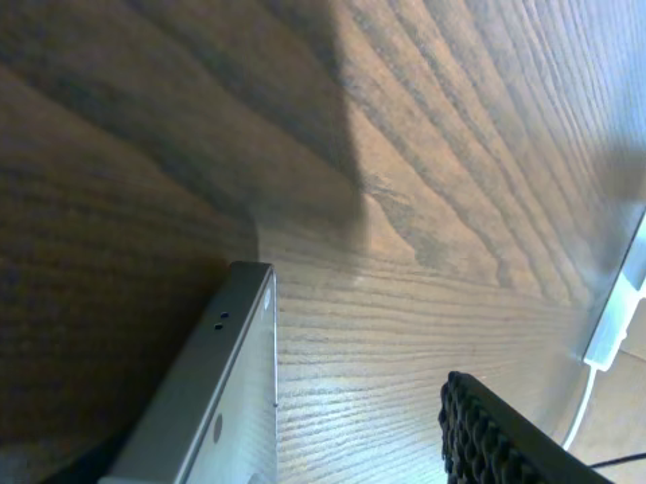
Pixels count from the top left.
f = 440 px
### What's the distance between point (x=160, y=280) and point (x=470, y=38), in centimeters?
They're about 10.9 cm apart.

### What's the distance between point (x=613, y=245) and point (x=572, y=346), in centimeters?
They're about 11.1 cm apart.

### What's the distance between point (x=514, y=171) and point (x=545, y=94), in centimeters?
They're about 3.4 cm apart.

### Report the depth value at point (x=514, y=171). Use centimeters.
18.4 cm, roughly.

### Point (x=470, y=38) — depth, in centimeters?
Depth: 12.7 cm.

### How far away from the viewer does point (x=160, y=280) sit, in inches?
Point (x=160, y=280) sits about 3.1 in away.

